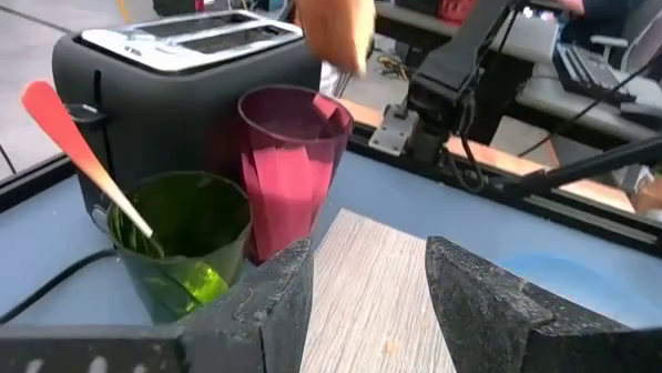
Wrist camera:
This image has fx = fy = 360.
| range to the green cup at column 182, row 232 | 0.283 m |
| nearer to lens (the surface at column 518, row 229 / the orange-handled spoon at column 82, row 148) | the orange-handled spoon at column 82, row 148 |
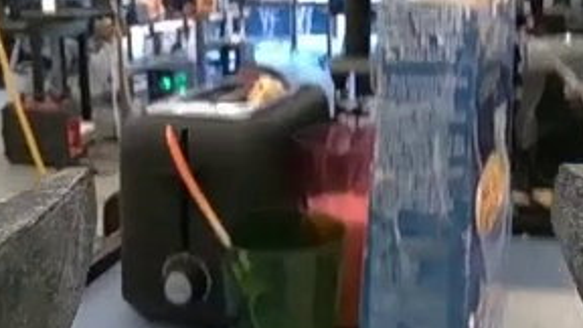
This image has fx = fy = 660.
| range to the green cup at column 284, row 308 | 0.427 m |
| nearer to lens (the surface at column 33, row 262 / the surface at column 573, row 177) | the surface at column 33, row 262 |
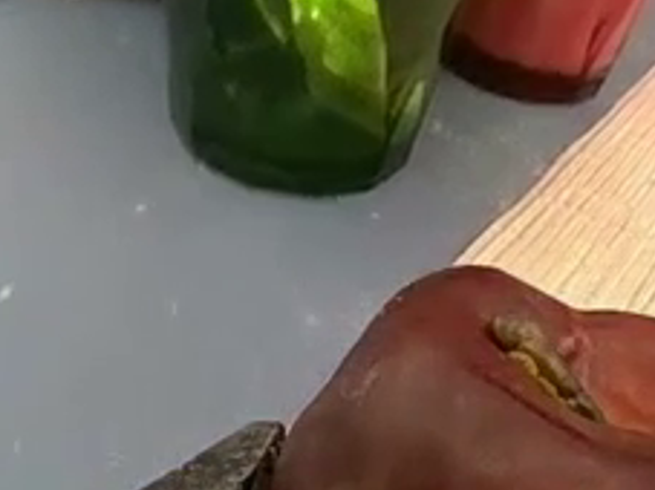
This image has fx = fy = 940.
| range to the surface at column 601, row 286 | 0.225 m |
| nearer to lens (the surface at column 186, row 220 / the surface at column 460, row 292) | the surface at column 460, row 292 |
